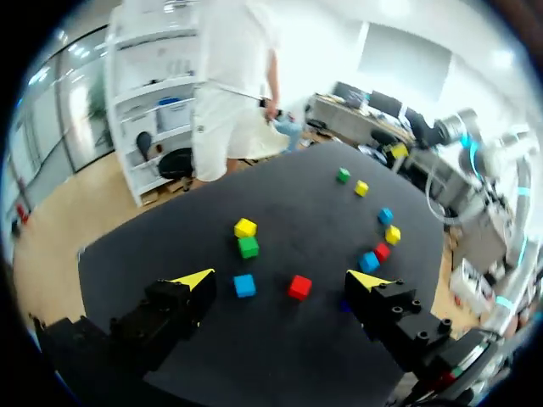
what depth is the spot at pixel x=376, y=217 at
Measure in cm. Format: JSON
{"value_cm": 47.7}
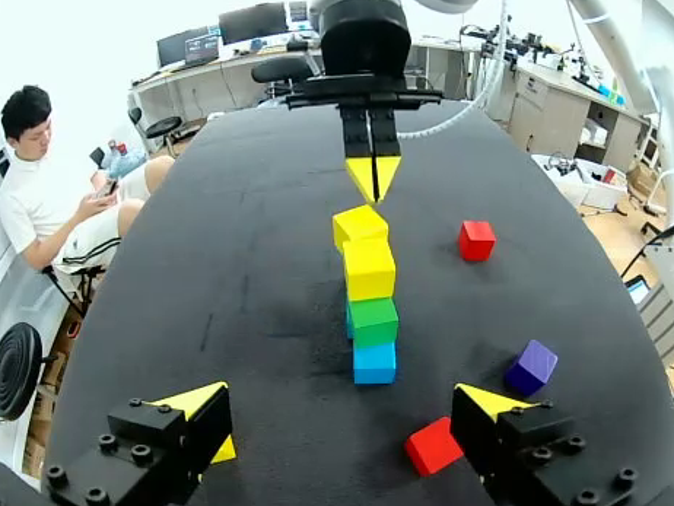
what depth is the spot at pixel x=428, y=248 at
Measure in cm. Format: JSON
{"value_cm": 32.5}
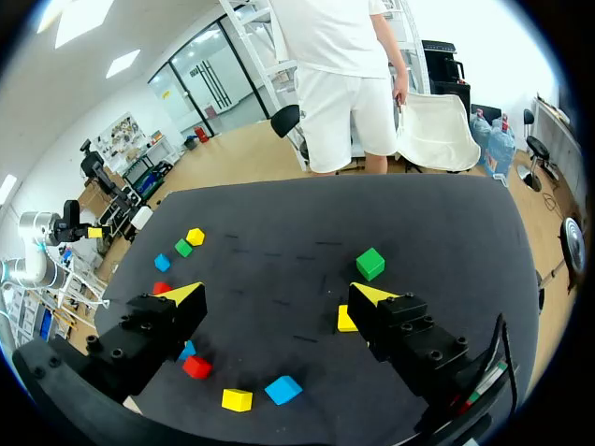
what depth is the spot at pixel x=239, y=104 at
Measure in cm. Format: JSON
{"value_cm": 321.4}
